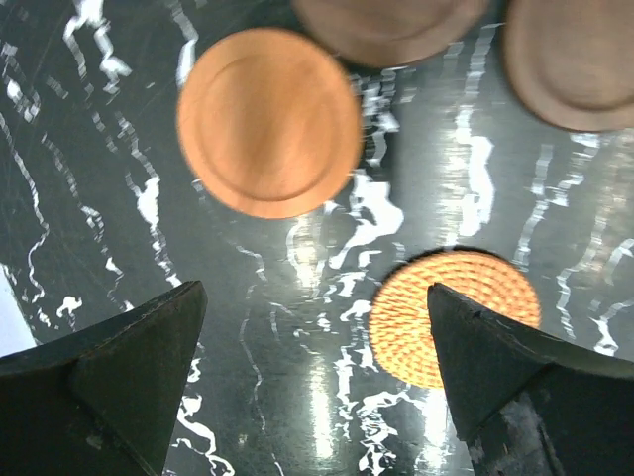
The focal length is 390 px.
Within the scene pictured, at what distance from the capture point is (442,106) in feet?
0.596

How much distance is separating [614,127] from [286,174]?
0.153 meters

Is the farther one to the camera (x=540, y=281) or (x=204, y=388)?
(x=204, y=388)

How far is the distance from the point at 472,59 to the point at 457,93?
15 millimetres

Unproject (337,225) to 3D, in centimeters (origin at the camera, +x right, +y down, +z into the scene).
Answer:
(1.0, -0.9, 21.2)

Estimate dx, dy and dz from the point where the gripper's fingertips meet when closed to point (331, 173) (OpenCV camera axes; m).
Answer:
(0.008, -0.053, 0.044)

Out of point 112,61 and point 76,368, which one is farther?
point 112,61

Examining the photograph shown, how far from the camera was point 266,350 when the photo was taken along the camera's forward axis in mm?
254

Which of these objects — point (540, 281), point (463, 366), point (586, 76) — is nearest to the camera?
point (463, 366)

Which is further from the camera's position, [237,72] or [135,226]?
[135,226]

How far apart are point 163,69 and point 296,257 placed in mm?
117

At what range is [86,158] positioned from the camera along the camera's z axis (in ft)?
0.681

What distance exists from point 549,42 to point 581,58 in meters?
0.016

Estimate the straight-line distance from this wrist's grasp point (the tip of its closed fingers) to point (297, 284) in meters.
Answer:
0.082

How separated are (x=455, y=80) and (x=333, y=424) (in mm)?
237

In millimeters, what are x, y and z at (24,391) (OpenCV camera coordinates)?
(-47, 24, 61)

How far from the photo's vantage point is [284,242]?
219 mm

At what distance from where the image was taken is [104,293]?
0.805ft

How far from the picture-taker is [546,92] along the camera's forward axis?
6.68 inches

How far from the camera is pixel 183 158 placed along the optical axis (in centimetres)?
20.3

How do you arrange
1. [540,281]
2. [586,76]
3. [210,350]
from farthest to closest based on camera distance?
[210,350]
[540,281]
[586,76]

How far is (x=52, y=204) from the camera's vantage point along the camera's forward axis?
22.2cm

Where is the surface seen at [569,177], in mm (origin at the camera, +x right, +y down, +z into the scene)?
(125, -32, 191)

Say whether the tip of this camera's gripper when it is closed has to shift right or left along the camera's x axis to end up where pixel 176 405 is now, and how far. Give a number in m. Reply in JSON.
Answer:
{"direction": "left", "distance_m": 0.043}

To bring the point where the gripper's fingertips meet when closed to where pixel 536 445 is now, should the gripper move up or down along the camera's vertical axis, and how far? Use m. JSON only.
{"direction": "down", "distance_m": 0.020}

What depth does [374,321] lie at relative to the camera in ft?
0.756

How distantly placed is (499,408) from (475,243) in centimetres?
13.4
